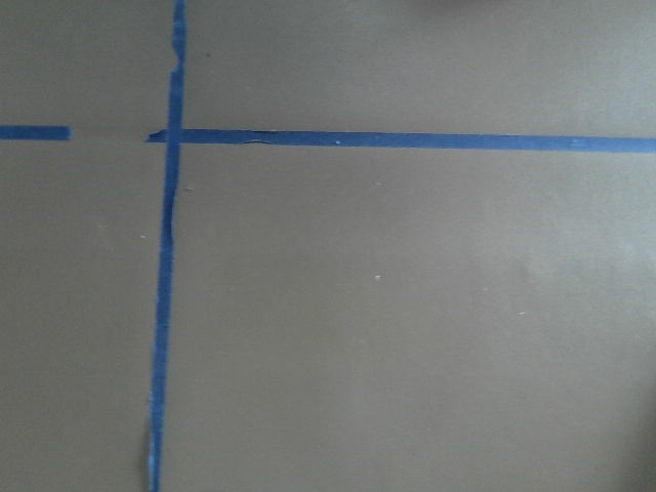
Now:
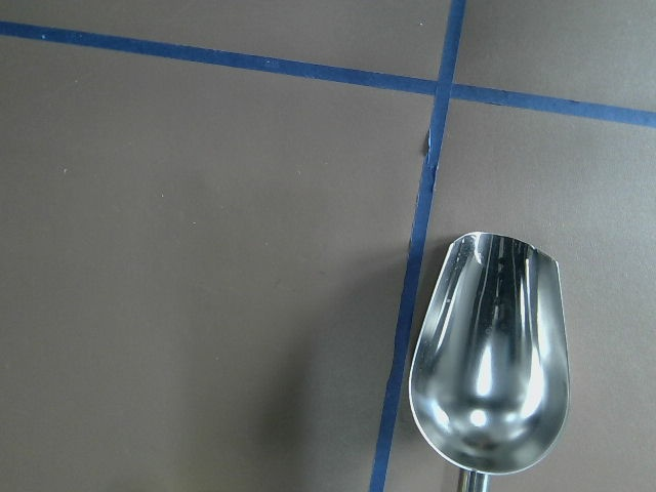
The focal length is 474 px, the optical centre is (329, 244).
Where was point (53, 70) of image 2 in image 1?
[352, 174]
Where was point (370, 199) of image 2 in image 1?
out of view
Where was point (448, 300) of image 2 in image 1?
out of view
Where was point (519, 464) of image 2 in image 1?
out of view
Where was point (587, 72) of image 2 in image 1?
out of view
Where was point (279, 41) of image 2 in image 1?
[583, 120]
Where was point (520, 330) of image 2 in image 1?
out of view
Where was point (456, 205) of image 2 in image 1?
out of view
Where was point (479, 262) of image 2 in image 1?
out of view
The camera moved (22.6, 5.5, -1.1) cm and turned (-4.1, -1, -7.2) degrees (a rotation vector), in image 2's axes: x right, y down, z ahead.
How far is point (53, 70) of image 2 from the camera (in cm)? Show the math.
Same point in image 1: (352, 174)
Lens distortion: small
Without the rotation = (352, 174) rotated by (4.1, 1, 7.2) degrees = (372, 143)
Parallax in x = 372 − 53 = 319 px
Pixels from centre = 372 − 329 = 43 px
Depth = (focal length × move right − pixels from centre × move ahead) ÷ parallax = (474 × 22.6 − 43 × (-1.1)) ÷ 319 = (10712.4 − (-47.3)) ÷ 319 = 10759.7 ÷ 319 = 33.7 cm
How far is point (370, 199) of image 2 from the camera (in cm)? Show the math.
Same point in image 1: out of view, so can't triangulate
Depth ≈ 32.8 cm
